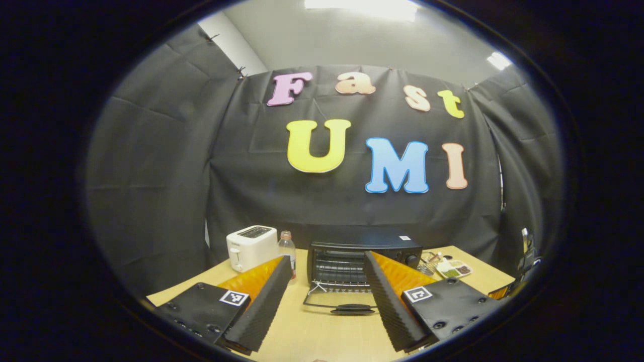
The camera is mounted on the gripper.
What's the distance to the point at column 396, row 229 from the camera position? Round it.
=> Maybe 62 cm.
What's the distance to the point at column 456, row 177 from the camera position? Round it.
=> Maybe 75 cm.
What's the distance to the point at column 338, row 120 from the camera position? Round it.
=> Maybe 85 cm.
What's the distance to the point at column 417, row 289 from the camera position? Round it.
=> Maybe 6 cm.
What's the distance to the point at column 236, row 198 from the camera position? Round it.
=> Maybe 85 cm.
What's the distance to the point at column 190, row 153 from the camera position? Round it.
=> Maybe 66 cm.
